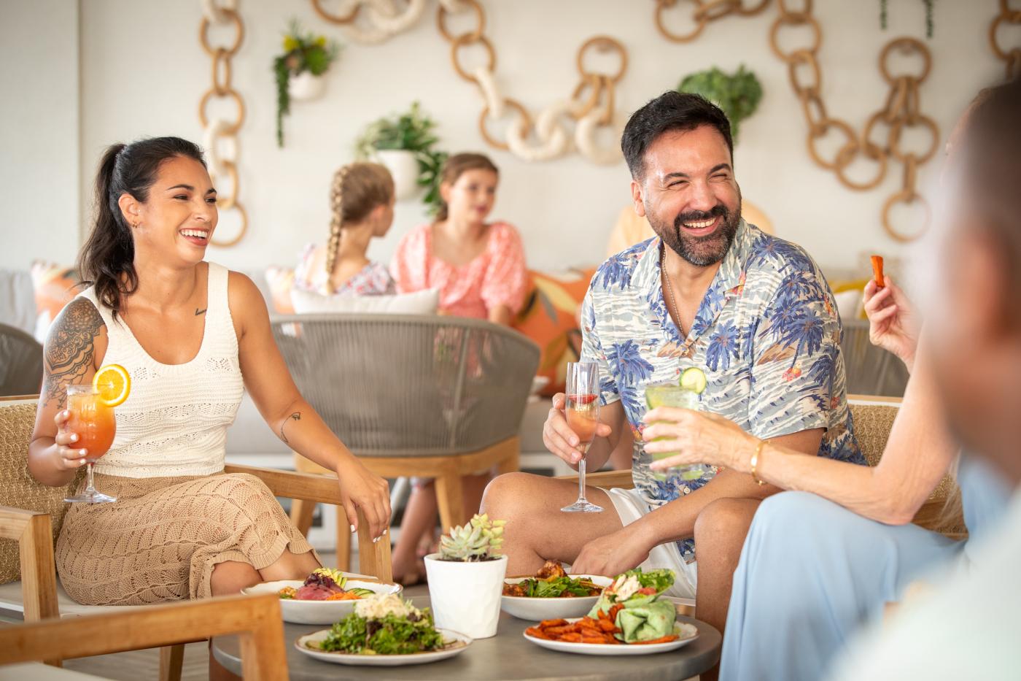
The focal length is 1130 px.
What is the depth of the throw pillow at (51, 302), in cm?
493.0
